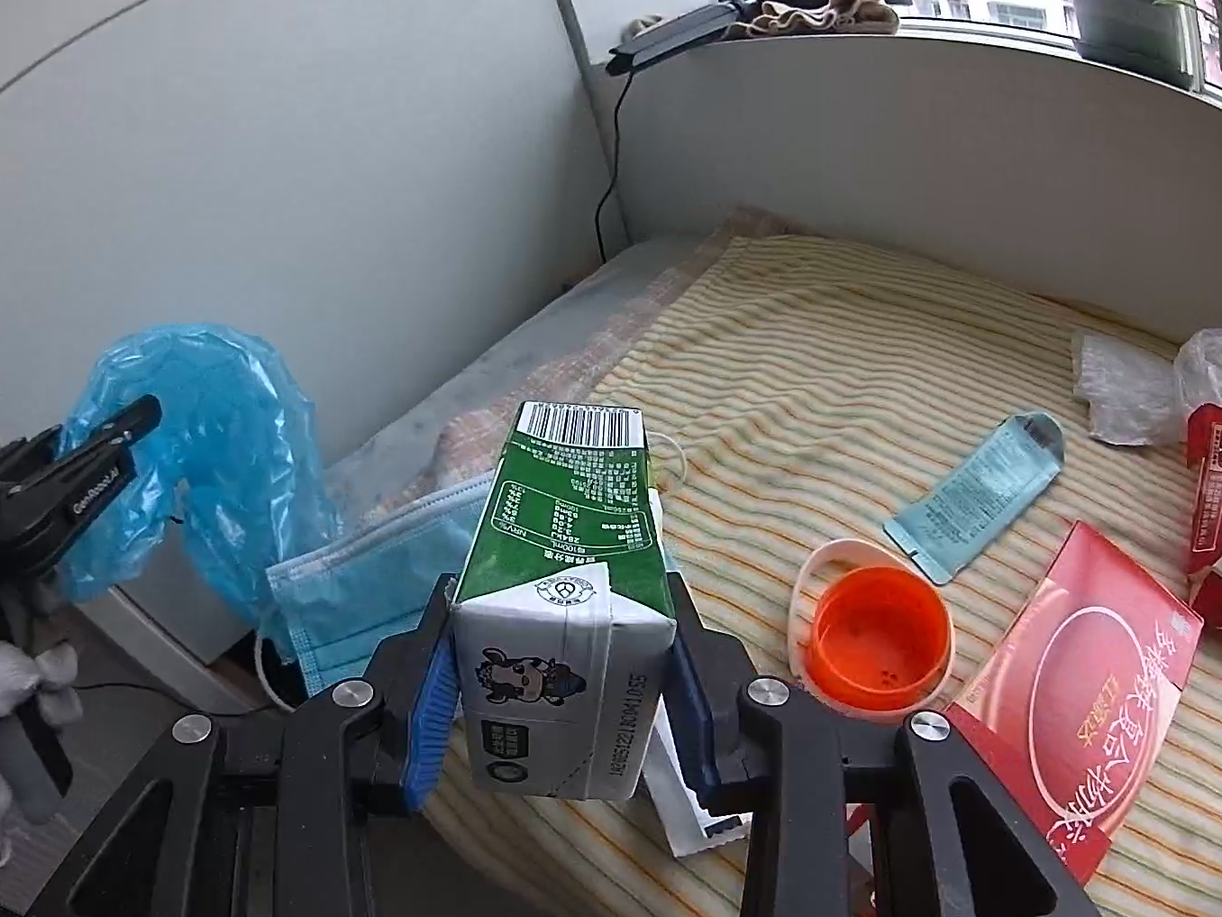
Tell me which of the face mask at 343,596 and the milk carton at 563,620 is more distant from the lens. Looks like the face mask.
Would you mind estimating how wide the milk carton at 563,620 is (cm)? It measures about 4 cm.
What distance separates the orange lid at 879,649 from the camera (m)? Approximately 0.15 m.
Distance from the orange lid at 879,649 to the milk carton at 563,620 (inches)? It's about 5 in.
